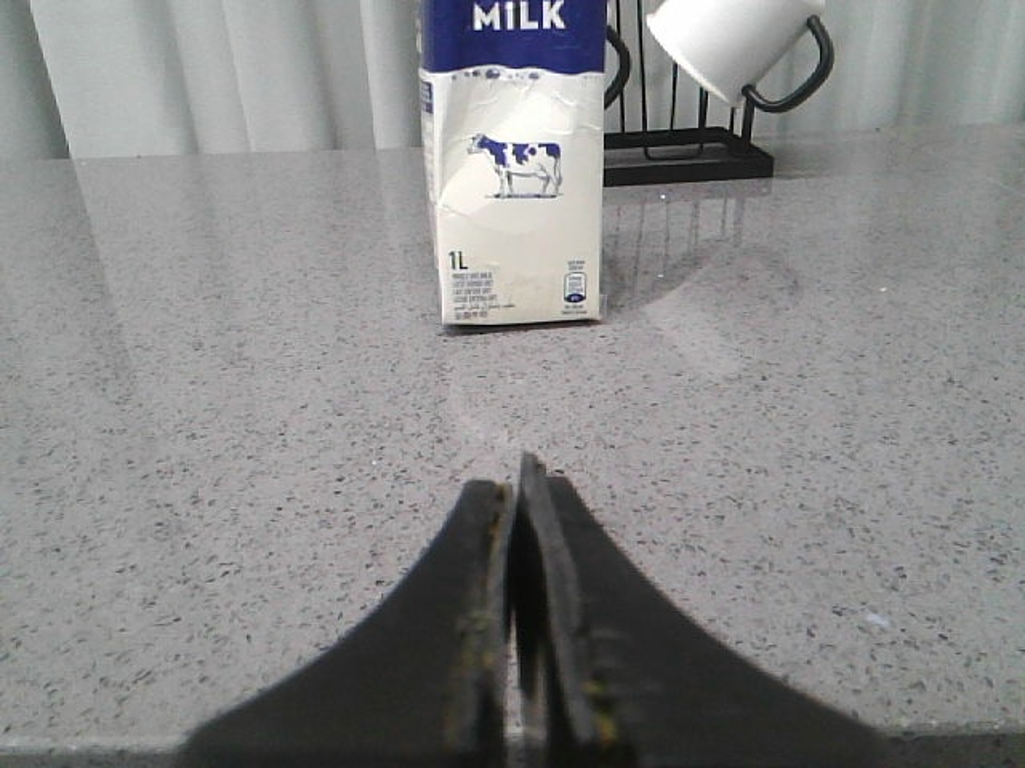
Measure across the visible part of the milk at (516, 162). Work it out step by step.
True span ~ 7.3 cm
Opposite edges: (426, 162), (601, 162)
Span in pixels = 601 - 426 = 175 px
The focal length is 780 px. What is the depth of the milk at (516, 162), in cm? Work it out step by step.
Distance = focal length * true span / span in pixels = 780 * 7.3 / 175 = 32.5 cm
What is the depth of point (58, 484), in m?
0.266
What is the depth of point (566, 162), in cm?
32.6
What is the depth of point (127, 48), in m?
0.708
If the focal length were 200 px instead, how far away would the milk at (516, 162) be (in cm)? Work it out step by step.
Distance = focal length * true span / span in pixels = 200 * 7.3 / 175 = 8.3 cm
